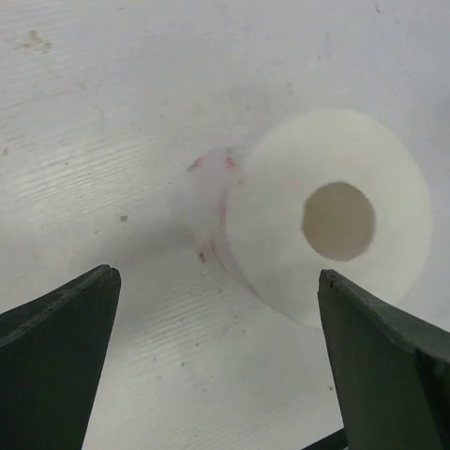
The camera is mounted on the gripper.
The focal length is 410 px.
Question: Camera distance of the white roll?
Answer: 199 mm, roughly.

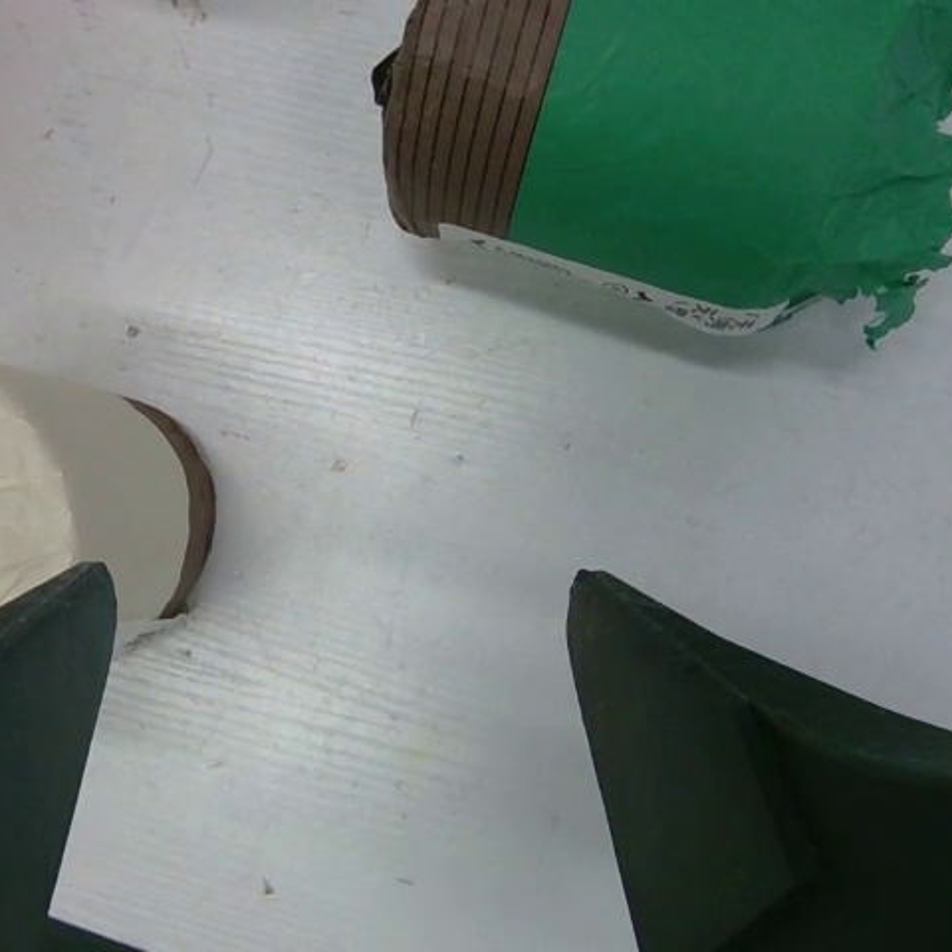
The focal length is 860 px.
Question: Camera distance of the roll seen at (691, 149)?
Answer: 210 mm, roughly.

